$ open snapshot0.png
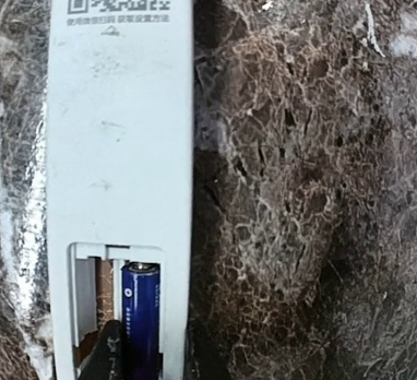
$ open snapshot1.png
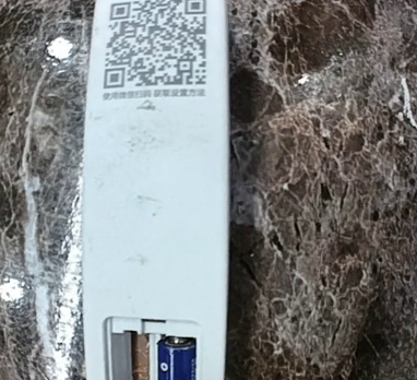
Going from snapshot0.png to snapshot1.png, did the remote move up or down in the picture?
down
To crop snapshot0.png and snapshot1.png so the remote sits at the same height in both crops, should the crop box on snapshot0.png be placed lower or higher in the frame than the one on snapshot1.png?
higher
